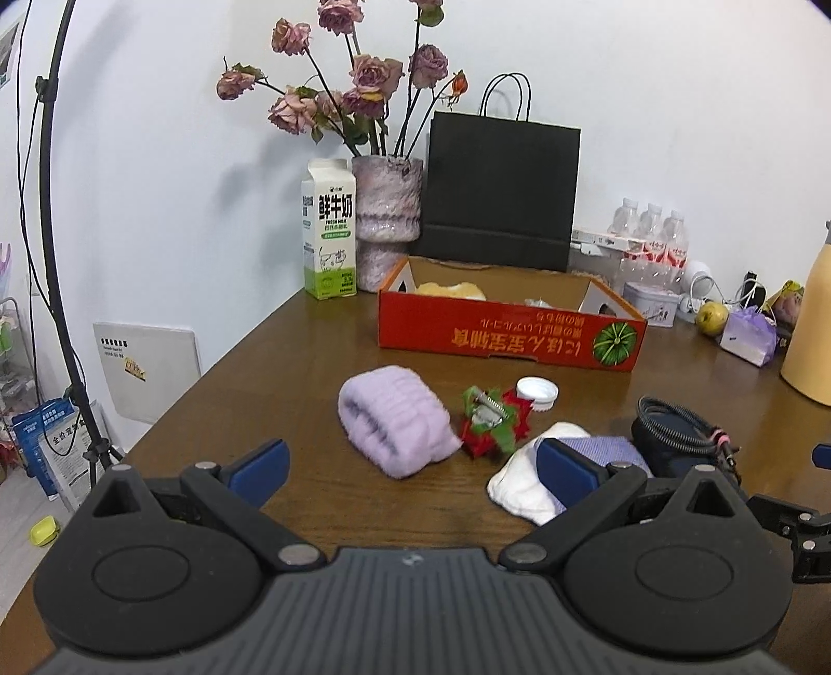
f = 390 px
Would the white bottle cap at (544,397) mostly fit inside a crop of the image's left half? No
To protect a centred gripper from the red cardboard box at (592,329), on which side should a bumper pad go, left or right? Right
